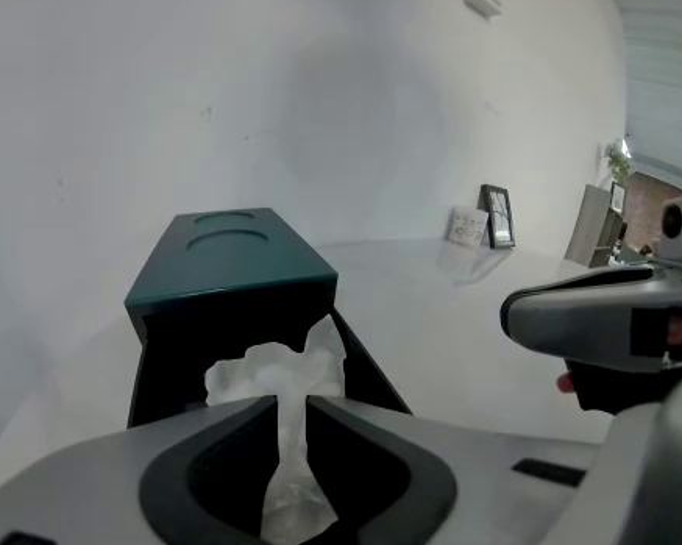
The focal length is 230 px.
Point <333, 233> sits 41.8 cm from the camera.
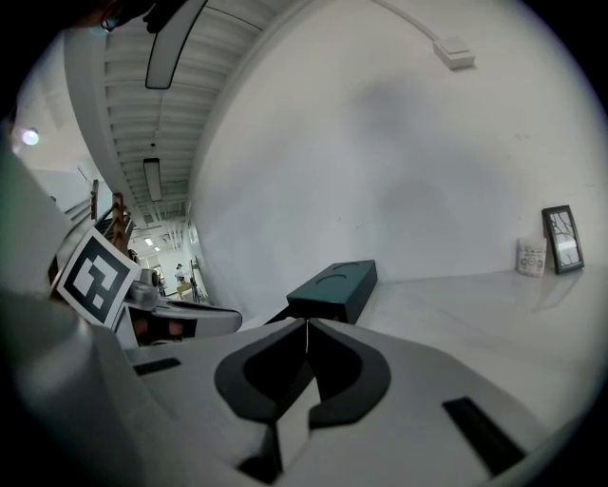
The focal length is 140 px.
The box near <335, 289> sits 29.0 cm from the camera.
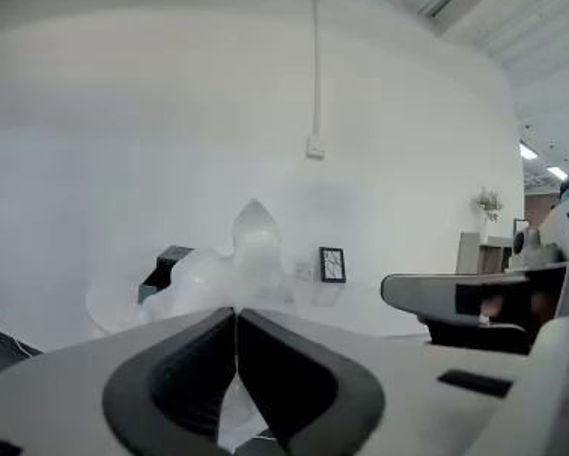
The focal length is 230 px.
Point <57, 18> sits 55.2 cm from the camera.
